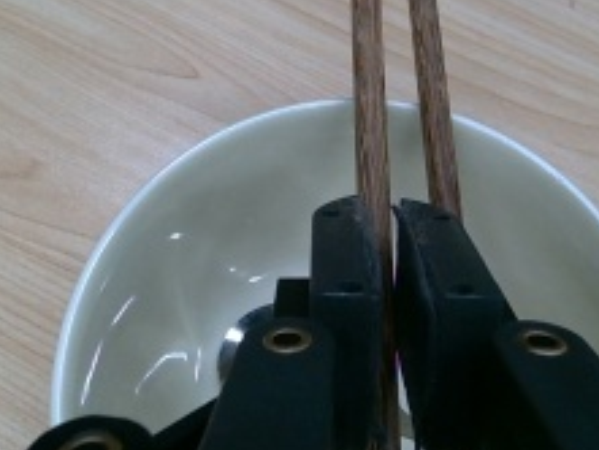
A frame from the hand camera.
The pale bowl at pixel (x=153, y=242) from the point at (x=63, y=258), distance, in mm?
roughly 74 mm

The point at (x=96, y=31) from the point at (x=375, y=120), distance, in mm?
roughly 157 mm

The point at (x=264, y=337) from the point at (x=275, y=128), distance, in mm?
roughly 75 mm

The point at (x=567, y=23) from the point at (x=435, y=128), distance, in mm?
roughly 165 mm

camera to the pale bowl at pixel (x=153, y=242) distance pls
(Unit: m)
roughly 0.134 m

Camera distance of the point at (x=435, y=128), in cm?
roughly 12.0 cm

